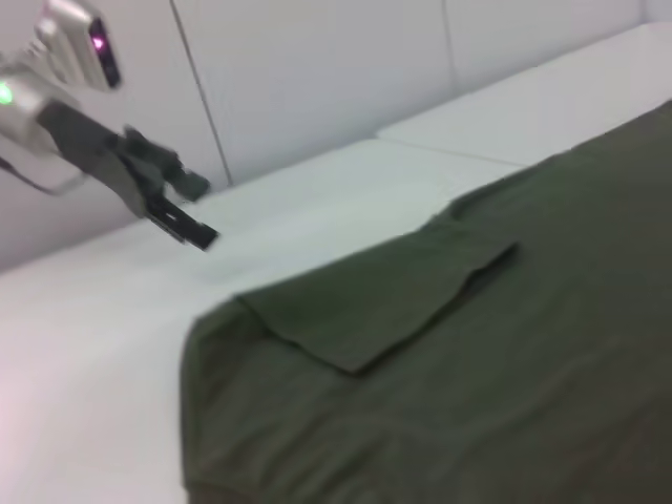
When you look at this picture and think about how far things are from the camera, which would you say is nearer, the surface at 506,289 or the surface at 353,188?
[A] the surface at 353,188
[B] the surface at 506,289
[B]
Camera-to-surface at 200,208 range?
[A] 0.799 metres
[B] 0.194 metres
[C] 0.393 metres
[A]
Measure how much further back the surface at 632,39 is relative to the surface at 552,429.
[A] 3.592 metres
[B] 1.642 metres
[C] 0.751 metres
[D] 7.857 metres
[C]
Is the surface at 77,488 further back in the scene than the surface at 563,77?
[A] No
[B] Yes
[A]
Quick check: how far is the surface at 563,77 from the surface at 506,289?
[A] 0.627 metres
[B] 6.376 metres
[C] 1.359 metres
[D] 2.944 metres
[A]
